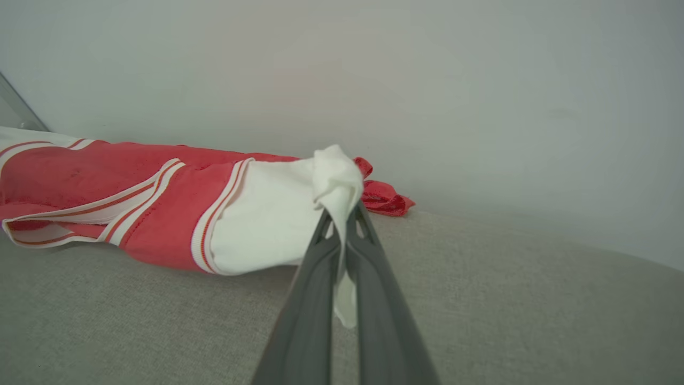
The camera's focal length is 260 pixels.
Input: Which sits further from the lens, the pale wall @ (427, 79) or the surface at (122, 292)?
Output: The pale wall @ (427, 79) is deeper.
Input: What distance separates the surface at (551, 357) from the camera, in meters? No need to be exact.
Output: Around 0.17 meters.
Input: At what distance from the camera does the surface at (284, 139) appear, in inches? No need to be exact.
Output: I'd say 18 inches.
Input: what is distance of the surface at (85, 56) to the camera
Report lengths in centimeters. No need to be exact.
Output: 44 centimeters from the camera.
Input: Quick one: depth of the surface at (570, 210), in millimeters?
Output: 398 millimeters or so.
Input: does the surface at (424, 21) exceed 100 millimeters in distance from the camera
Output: yes
